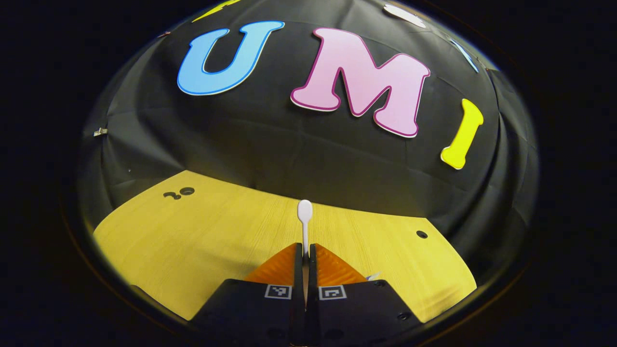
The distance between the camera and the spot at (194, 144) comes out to 40.4 cm.
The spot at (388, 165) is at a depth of 40.9 cm.
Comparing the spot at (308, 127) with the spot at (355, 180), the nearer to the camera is the spot at (308, 127).
